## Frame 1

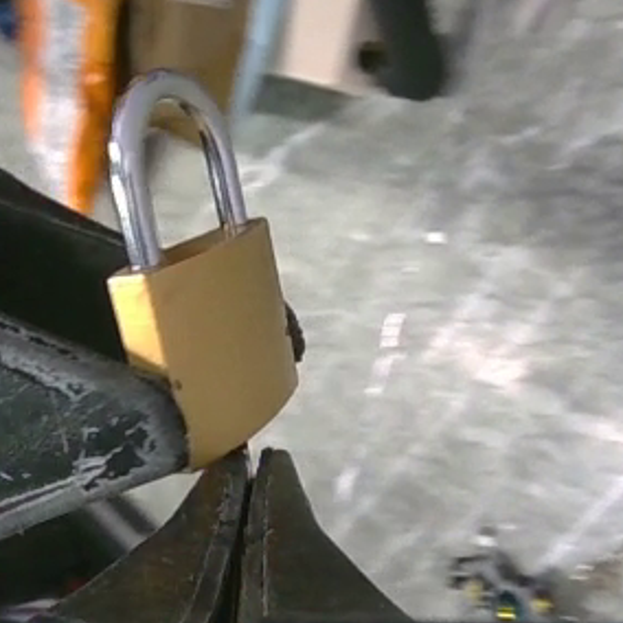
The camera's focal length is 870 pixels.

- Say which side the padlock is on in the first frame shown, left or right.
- Left
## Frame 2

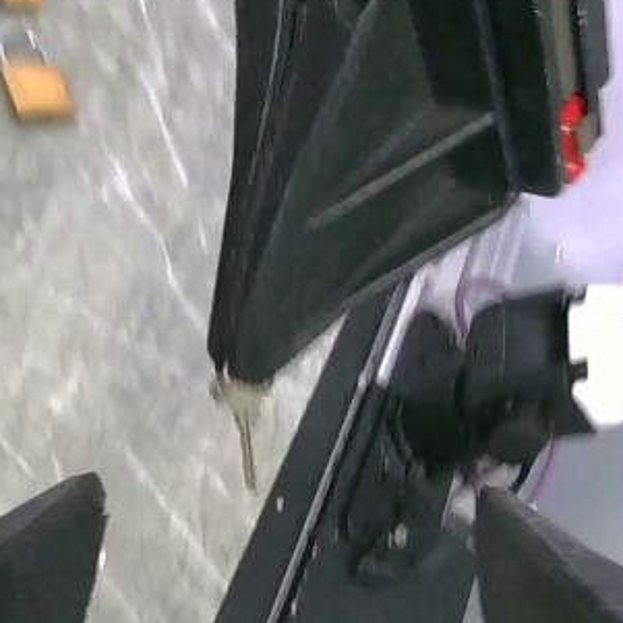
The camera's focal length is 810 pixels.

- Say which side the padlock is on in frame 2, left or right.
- Left
